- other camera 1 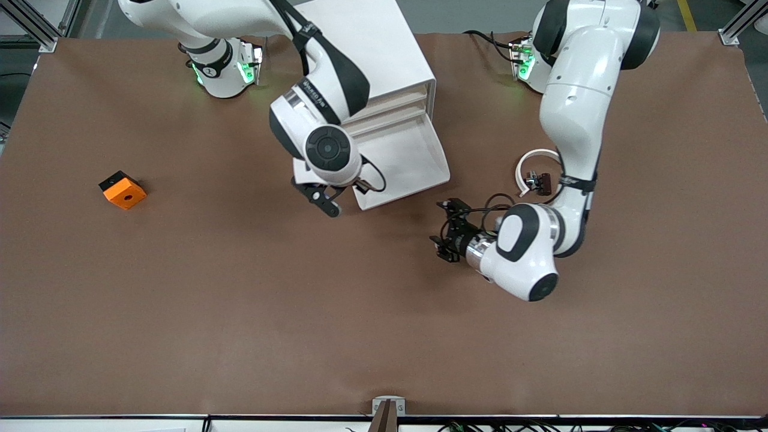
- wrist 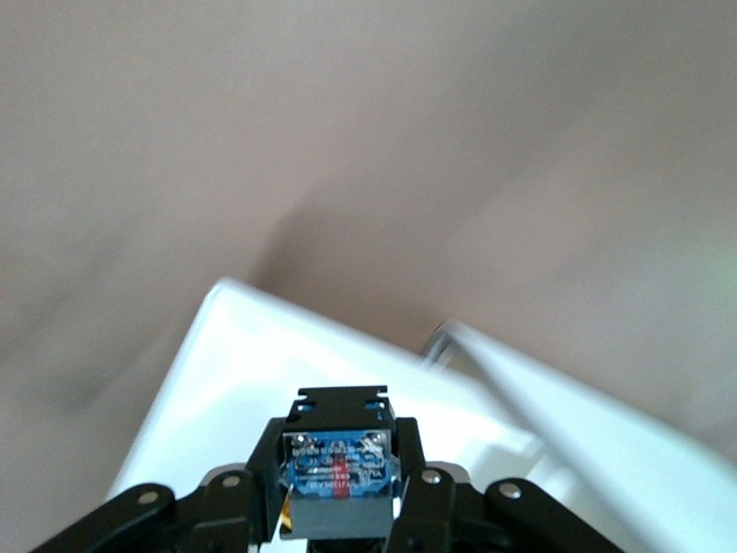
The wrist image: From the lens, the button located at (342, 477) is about 138 millimeters away.
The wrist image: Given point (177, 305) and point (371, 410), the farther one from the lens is point (177, 305).
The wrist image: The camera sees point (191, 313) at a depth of 313 millimeters.
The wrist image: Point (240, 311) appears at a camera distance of 226 millimeters.
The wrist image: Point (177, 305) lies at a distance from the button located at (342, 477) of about 216 millimeters.
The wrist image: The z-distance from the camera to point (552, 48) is 306 millimeters.
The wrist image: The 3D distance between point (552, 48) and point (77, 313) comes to 369 millimeters.
